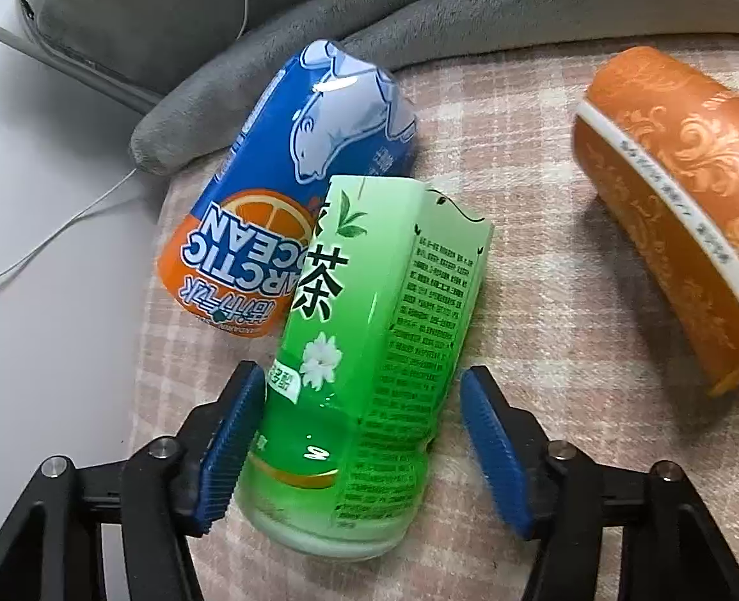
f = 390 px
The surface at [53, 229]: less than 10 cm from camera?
Nope
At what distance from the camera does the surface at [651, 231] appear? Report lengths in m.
Its depth is about 0.082 m.
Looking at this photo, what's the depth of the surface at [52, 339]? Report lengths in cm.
About 28.0 cm from the camera.
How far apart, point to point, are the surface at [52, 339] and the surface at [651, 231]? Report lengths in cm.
Around 42.1 cm, point to point.
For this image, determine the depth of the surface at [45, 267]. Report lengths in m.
I'd estimate 0.273 m.
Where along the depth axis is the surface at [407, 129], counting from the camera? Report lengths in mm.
Looks like 147 mm.
